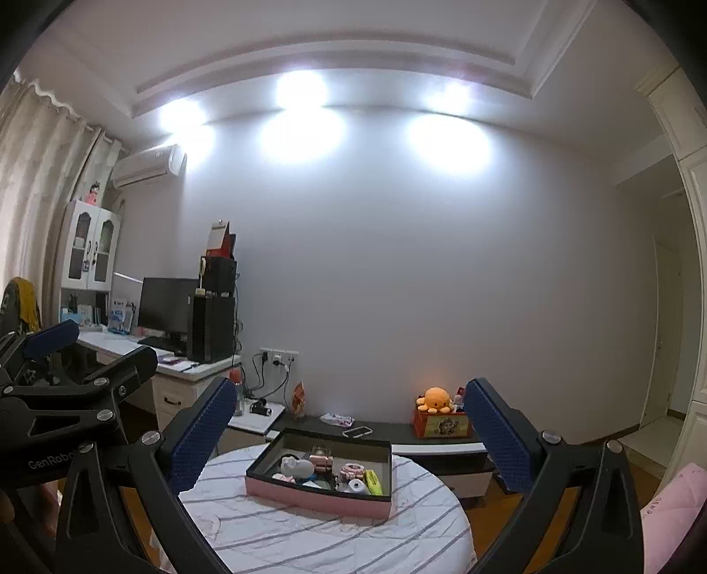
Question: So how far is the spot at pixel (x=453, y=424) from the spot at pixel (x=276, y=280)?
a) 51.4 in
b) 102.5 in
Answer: a

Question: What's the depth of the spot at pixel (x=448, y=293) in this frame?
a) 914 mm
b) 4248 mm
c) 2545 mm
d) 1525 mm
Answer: d

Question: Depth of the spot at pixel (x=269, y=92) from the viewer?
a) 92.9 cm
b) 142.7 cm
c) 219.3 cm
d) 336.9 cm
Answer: b

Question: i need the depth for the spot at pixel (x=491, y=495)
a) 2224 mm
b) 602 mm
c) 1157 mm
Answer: c

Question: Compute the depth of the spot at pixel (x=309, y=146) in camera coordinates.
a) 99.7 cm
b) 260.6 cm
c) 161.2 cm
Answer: c

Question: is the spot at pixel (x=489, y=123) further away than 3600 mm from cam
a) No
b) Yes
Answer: a

